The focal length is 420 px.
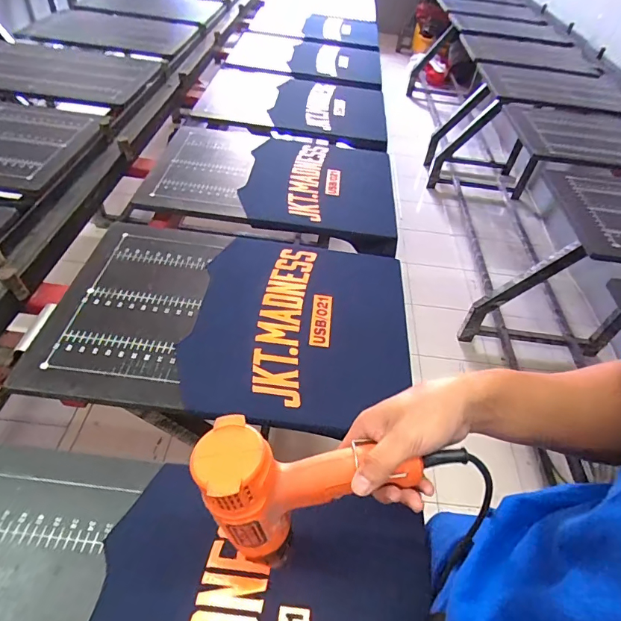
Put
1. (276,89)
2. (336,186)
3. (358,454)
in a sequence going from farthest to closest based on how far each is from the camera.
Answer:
(276,89) > (336,186) > (358,454)

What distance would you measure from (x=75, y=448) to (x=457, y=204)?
97.78 inches

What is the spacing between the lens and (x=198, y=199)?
3.224 feet

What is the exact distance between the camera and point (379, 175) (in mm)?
1150

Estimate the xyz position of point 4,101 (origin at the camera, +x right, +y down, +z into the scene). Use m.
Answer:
(-0.896, -0.612, 1.227)

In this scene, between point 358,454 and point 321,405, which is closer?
point 358,454

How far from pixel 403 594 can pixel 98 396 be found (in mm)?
477

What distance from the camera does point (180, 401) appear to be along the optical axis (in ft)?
2.007

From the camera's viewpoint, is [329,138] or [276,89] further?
[276,89]

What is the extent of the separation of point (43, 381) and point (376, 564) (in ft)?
1.705

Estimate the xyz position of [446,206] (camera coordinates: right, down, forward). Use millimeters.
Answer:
(879, -672, 2708)

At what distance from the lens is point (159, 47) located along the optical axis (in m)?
2.196

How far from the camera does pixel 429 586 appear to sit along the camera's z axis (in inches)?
19.13

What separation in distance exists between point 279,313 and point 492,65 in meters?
1.861

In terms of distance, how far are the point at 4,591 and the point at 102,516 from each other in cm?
10.8

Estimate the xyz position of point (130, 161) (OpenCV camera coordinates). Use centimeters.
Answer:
(-45.0, -37.1, 104.6)

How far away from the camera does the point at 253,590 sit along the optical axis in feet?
1.522

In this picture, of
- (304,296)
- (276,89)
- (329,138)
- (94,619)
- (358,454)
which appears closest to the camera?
(358,454)

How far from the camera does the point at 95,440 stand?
4.637ft

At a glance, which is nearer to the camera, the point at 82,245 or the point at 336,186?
the point at 336,186

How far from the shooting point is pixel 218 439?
0.340 metres

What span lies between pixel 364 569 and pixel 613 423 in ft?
1.017

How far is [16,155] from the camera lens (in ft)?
3.380
